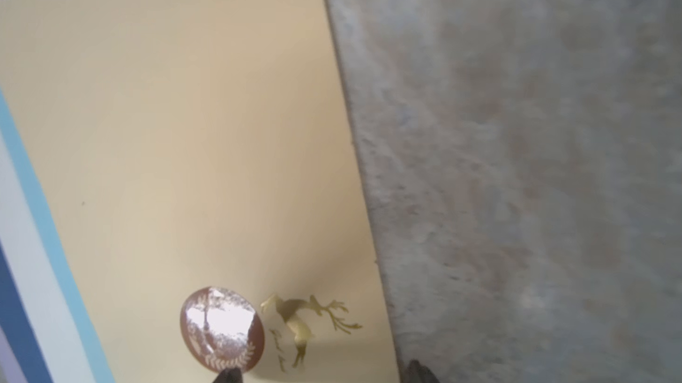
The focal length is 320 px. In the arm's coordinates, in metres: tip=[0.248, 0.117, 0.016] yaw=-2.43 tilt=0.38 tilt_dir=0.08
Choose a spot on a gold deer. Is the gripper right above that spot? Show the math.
Gold deer: at (292, 310)
Spot straight below the gripper: (332, 359)
Error right in the picture ≈ -0.013 m
Error up in the picture ≈ 0.014 m
Picture right, in the arm's axes = (cos(yaw), sin(yaw)) = (cos(-2.43), sin(-2.43)) = (-0.757, -0.653)
Picture up, in the arm's axes = (-sin(yaw), cos(yaw)) = (0.653, -0.757)
Move = error right · picture right + error up · picture up = -0.013 · (-0.757, -0.653) + 0.014 · (0.653, -0.757) = (0.019, -0.002) m
Target = tip + move = (0.248, 0.117) + (0.019, -0.002) = (0.267, 0.115) m
Length of the move = √(0.019² + (-0.002)²) = 0.019 m
Lined up (within 0.02 m)? 0.019 < 0.02, so yes
